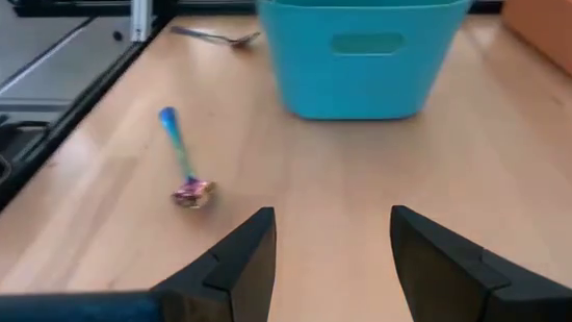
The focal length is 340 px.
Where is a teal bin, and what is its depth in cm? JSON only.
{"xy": [367, 46], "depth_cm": 28.6}
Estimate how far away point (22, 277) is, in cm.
23.0
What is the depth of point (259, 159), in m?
0.312
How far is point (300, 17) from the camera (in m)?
0.266
